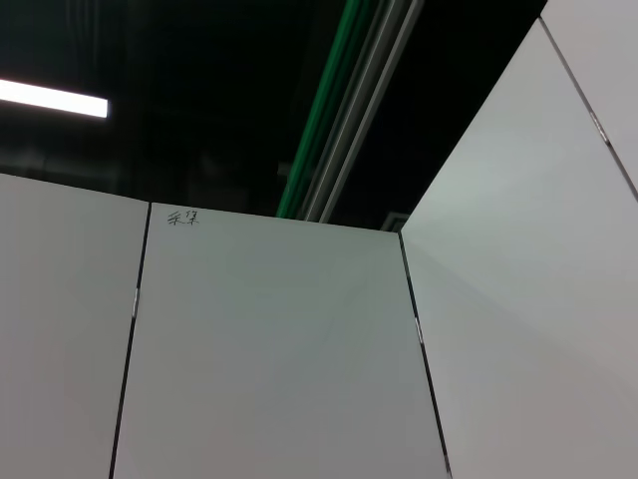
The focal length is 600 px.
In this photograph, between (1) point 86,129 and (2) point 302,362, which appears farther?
(1) point 86,129

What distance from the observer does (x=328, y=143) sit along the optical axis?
2.330 m

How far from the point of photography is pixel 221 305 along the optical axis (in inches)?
31.97

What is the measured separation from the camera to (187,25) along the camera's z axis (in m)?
2.622

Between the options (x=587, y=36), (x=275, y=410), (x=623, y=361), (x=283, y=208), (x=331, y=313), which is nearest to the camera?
(x=623, y=361)

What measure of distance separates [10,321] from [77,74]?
235.0 cm

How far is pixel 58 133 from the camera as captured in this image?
282.0 cm

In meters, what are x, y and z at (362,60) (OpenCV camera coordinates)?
(0.129, -0.628, 2.105)

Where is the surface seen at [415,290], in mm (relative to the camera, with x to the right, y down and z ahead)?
(139, 77, 931)

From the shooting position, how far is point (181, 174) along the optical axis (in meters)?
2.895

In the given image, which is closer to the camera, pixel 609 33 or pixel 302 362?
pixel 609 33

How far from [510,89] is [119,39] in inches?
91.80

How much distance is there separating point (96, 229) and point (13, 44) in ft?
7.425

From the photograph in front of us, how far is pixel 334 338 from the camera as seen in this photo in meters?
0.831

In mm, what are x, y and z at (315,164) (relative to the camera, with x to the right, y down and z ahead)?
(-39, -307, 2406)

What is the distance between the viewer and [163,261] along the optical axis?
83.2 cm

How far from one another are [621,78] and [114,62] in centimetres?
256.1

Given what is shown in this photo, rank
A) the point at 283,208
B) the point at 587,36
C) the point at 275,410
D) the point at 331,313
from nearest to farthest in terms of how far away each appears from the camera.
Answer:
the point at 587,36 < the point at 275,410 < the point at 331,313 < the point at 283,208

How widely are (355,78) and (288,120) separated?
32.77 inches

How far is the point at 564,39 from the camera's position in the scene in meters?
0.659

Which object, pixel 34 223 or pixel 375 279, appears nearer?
pixel 34 223

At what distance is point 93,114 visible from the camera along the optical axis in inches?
103.73

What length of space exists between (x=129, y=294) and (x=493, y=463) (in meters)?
0.485
